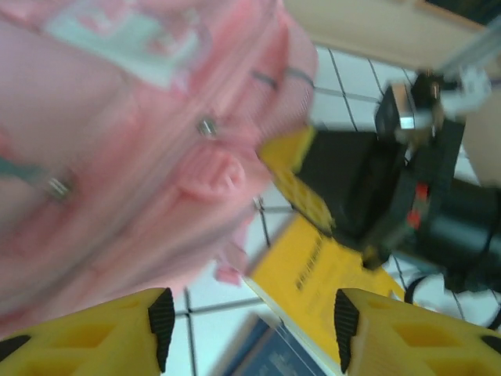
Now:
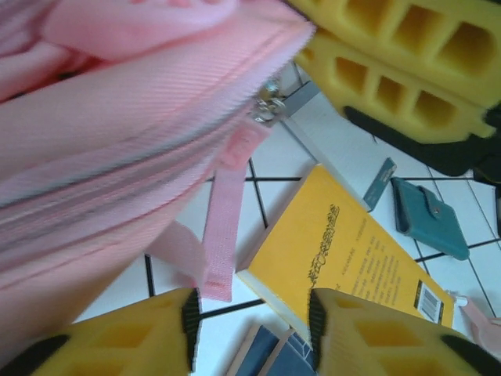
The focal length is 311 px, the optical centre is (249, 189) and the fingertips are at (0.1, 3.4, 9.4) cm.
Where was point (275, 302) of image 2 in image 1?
[269, 300]
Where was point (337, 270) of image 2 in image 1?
[319, 280]
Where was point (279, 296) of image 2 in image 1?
[272, 297]
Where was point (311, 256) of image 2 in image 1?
[298, 269]
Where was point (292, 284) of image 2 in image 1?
[283, 289]
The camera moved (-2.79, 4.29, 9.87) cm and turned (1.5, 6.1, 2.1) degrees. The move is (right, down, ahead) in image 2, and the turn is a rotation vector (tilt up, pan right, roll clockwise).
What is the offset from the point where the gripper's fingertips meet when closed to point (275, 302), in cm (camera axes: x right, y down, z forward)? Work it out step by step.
In image 1: (269, 300)
Lens distortion: small
Without the rotation = (269, 300) rotated by (-1.5, -6.1, -2.1) degrees = (240, 309)
Parallax in x = 240 - 275 = -35 px
Pixels from centre = 240 - 249 = -9 px
Depth = (focal length * move right - pixels from centre * move ahead) / parallax = (311 * (-2.79) - (-9) * 9.87) / (-35) = (-867.69 - (-88.83)) / (-35) = -778.86 / (-35) = 22.3 cm
Right of the camera = (x - centre x) * depth / focal length = (275 - 249) * 22.3 / 311 = 1.9 cm
Down from the camera = (y - centre y) * depth / focal length = (302 - 189) * 22.3 / 311 = 8.1 cm
Offset = (right, down, depth) - fingertips = (1.9, 8.1, 22.3) - (0.1, 3.4, 9.4) = (1.8, 4.7, 12.9) cm
Between the fingers? no
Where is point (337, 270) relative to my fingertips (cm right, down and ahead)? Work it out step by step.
In image 1: (319, 280)
Lens distortion: small
Without the rotation = (319, 280) rotated by (-1.5, -6.1, -2.1) degrees = (289, 285)
Parallax in x = 289 - 337 = -48 px
Pixels from centre = 289 - 249 = 40 px
Depth = (focal length * move right - pixels from centre * move ahead) / parallax = (311 * (-2.79) - 40 * 9.87) / (-48) = (-867.69 - 394.8) / (-48) = -1262.49 / (-48) = 26.3 cm
Right of the camera = (x - centre x) * depth / focal length = (337 - 249) * 26.3 / 311 = 7.4 cm
Down from the camera = (y - centre y) * depth / focal length = (270 - 189) * 26.3 / 311 = 6.8 cm
Offset = (right, down, depth) - fingertips = (7.4, 6.8, 26.3) - (0.1, 3.4, 9.4) = (7.3, 3.4, 16.9) cm
Between the fingers? no
